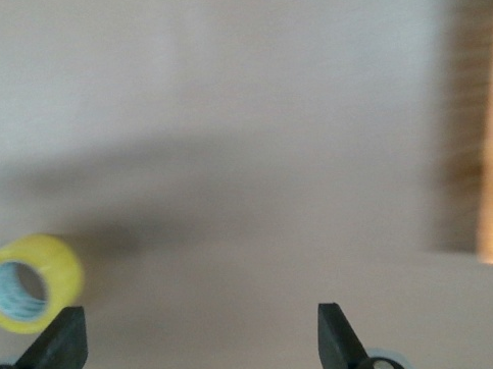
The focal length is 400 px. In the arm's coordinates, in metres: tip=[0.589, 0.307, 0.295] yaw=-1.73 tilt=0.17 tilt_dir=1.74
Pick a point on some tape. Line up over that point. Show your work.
Tape: pixel (17, 310)
Where the gripper would land: (259, 176)
Gap right in the image ≈ -0.284 m
Gap up in the image ≈ -0.161 m
Image right, in the arm's axes = (cos(yaw), sin(yaw)) = (cos(-1.73), sin(-1.73)) = (-0.159, -0.987)
Image up, in the arm's axes = (-sin(yaw), cos(yaw)) = (0.987, -0.159)
Move = gap right · image right + gap up · image up = -0.284 · (-0.159, -0.987) + (-0.161) · (0.987, -0.159) = (-0.114, 0.306) m
Target = tip + move = (0.589, 0.307) + (-0.114, 0.306) = (0.475, 0.613) m
Length of the move = √((-0.114)² + 0.306²) = 0.327 m
Lined up already (within 0.02 m)? 0.327 ≥ 0.02, so no
